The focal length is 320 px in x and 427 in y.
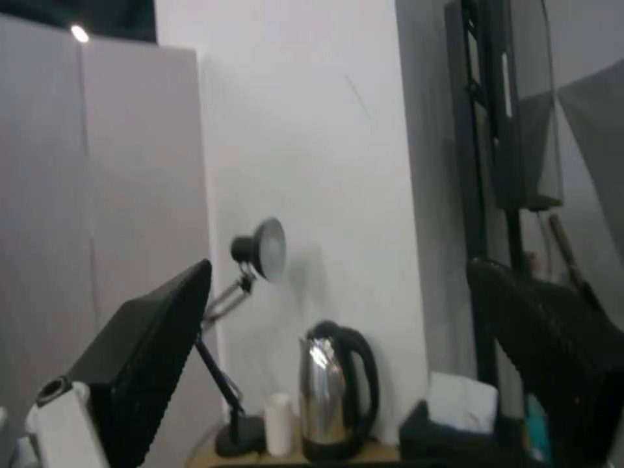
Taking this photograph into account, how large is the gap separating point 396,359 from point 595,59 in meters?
2.05

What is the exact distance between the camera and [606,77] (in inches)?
43.09

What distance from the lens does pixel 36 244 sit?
950mm

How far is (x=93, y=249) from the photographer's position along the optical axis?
103.2cm

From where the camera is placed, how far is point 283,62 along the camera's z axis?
93.9 cm

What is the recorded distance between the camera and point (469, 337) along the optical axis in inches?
33.61

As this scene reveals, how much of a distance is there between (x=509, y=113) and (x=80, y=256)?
3.949ft

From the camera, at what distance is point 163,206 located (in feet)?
3.81

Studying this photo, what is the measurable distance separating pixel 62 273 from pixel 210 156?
0.56 metres

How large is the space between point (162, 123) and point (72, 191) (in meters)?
0.34

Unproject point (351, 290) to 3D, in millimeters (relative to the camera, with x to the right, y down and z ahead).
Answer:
(101, 113, 832)

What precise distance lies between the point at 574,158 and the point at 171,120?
7.448 ft

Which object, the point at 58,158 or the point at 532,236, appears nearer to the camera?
the point at 58,158

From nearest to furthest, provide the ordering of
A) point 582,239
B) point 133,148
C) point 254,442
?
point 254,442 < point 133,148 < point 582,239

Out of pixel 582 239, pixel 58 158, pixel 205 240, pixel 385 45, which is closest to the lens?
pixel 385 45

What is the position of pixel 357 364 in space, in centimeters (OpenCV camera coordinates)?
(11.4, 25.5, 81.7)

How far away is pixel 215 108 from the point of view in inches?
46.95

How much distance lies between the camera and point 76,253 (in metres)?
1.01

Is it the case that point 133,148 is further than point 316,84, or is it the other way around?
point 133,148

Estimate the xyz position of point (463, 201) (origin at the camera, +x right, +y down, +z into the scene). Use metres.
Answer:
(0.350, -0.056, 0.734)

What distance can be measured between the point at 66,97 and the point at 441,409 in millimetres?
1270

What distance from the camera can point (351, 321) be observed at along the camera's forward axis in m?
0.84

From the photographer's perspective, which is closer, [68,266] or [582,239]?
[68,266]
